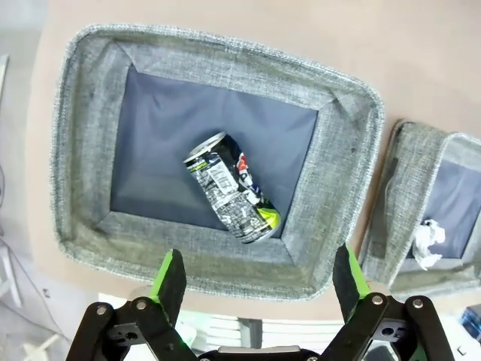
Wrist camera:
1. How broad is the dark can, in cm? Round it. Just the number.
5
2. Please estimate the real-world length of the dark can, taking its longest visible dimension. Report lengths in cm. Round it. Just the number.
11
